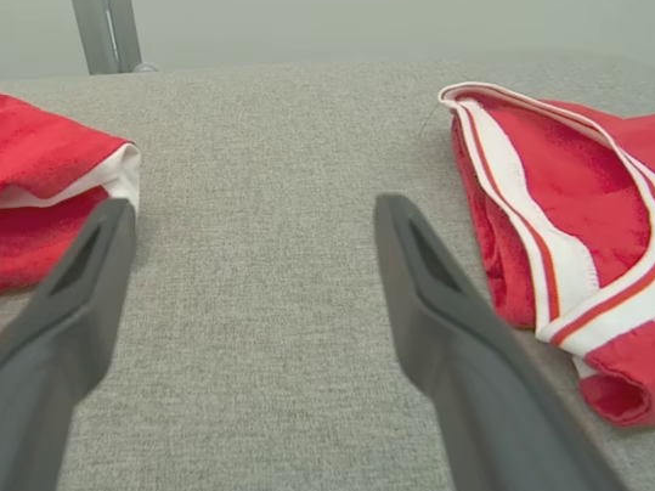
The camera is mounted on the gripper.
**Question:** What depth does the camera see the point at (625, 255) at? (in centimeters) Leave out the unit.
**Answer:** 24.6

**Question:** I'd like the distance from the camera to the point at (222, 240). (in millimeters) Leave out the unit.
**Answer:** 278

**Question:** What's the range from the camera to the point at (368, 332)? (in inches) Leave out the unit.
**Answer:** 9.6

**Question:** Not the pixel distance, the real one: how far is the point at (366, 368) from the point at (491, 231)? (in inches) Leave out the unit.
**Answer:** 3.7

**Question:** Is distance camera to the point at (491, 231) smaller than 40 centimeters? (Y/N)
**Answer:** Y

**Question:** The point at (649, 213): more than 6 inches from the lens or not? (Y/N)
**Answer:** Y

